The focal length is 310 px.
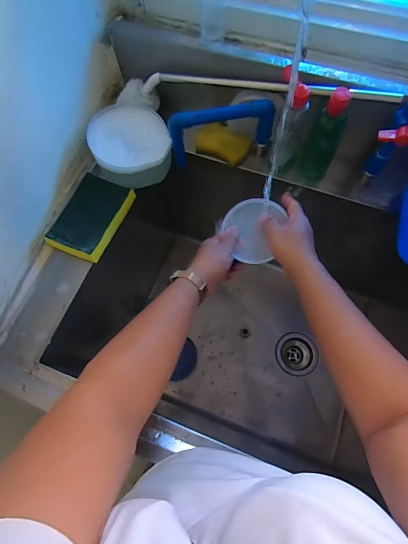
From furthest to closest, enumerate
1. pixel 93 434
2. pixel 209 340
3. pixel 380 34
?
pixel 209 340 → pixel 380 34 → pixel 93 434

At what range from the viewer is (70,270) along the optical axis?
538 millimetres

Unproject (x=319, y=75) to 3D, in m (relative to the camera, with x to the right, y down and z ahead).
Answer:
(0.180, -0.305, 0.483)

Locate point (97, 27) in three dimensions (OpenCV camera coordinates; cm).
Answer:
(-19.1, -43.7, 55.5)

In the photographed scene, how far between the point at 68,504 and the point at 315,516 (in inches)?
6.14

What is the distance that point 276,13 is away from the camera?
508mm

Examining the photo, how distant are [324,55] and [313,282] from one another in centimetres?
42.6

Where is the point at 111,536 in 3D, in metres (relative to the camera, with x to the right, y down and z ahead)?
(-0.056, 0.160, 0.188)

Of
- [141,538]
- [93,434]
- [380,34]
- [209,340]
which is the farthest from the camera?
[209,340]

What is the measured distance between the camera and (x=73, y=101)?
0.559m

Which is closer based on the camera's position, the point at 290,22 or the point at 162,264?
the point at 290,22

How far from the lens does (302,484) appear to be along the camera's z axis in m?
0.228

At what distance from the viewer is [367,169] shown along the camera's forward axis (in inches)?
21.62

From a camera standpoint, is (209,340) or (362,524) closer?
(362,524)

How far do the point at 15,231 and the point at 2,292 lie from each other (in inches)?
3.99

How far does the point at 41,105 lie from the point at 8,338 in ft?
1.248

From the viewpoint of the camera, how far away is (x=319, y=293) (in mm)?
400

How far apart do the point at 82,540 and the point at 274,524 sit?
124 millimetres

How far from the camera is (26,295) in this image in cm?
52.8

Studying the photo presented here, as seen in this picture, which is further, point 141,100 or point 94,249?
point 141,100

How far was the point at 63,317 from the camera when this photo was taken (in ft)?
1.687

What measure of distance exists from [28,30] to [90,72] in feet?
0.438

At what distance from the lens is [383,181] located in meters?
0.583
